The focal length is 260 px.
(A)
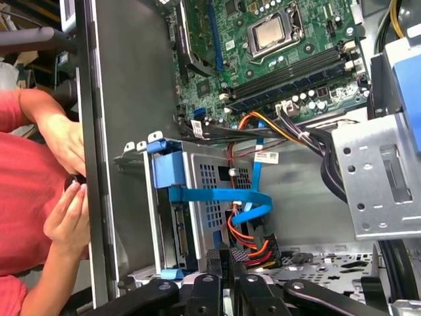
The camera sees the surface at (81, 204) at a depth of 47.2cm.
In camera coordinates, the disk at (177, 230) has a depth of 21.6cm.
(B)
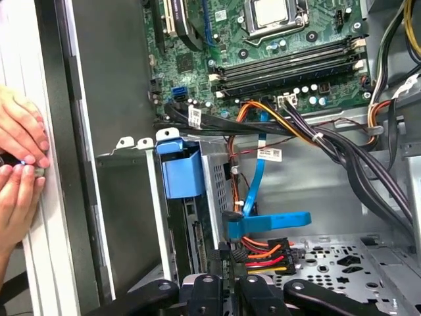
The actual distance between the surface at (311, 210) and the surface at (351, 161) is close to 12.0cm.
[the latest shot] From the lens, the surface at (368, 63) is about 26.9cm away.
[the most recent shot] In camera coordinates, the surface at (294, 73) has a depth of 28.3cm.
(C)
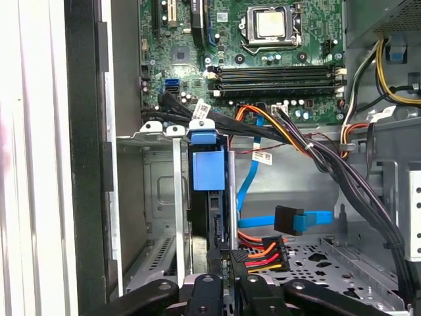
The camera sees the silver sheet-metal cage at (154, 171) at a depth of 32.9cm.
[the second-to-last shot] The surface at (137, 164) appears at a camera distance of 28.4cm.
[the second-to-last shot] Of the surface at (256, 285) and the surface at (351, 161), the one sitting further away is the surface at (351, 161).
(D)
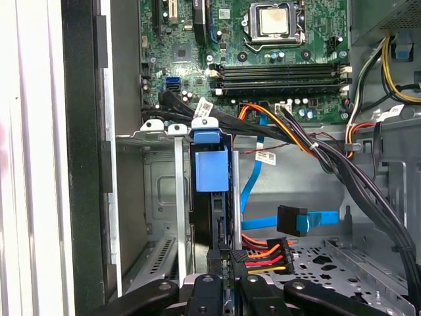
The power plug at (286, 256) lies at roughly 17.6cm from the camera.
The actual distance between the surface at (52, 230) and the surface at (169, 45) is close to 27.9cm.
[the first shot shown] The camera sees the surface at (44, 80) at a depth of 208.5cm.
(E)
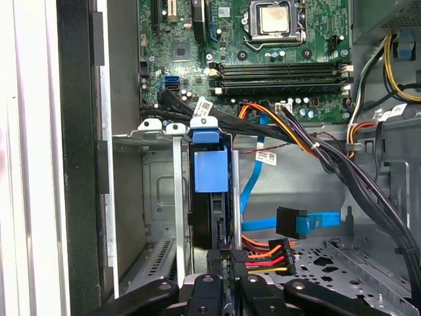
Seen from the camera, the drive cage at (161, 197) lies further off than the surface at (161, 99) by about 4.9cm.
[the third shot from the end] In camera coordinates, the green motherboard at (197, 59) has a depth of 31.6cm.
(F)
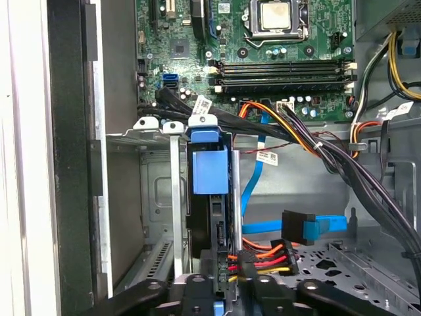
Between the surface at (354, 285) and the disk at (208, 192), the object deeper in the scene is the surface at (354, 285).
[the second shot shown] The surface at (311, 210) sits 30.6cm from the camera.
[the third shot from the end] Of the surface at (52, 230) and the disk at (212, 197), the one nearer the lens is the disk at (212, 197).
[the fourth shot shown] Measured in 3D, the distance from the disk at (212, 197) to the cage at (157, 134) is 5.6cm.
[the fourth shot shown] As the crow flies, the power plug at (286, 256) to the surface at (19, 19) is 41.5cm.
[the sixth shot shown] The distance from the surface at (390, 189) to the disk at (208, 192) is 19.7cm.
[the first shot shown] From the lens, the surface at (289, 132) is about 25.4cm away.
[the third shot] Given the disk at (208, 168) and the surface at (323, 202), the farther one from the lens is the surface at (323, 202).
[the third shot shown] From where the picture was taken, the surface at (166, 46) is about 31.6cm away.
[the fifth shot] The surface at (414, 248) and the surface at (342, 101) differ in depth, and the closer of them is the surface at (414, 248).
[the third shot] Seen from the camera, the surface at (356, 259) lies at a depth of 28.0cm.
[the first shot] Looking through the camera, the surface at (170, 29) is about 42.2cm away.
